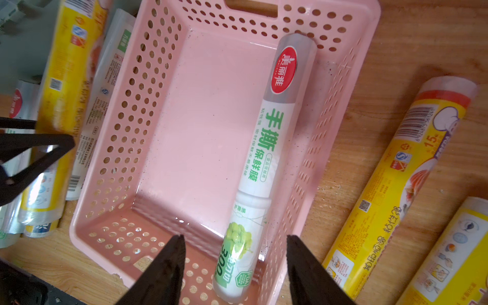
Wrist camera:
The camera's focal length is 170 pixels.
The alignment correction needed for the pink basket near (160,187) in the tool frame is 13.3 cm left and 9.2 cm down.
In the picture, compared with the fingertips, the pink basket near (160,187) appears higher.
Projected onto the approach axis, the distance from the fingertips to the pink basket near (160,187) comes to 16.3 cm.
